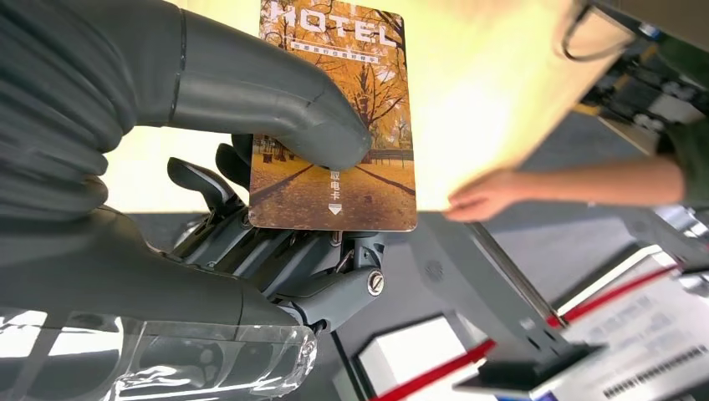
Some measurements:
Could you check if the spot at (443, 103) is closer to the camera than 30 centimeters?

Nope.

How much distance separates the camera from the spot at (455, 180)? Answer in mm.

~615 millimeters.

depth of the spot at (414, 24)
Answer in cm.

~33.1 centimeters.

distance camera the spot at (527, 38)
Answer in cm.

~40.4 centimeters.

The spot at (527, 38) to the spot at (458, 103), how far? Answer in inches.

~3.9 inches.

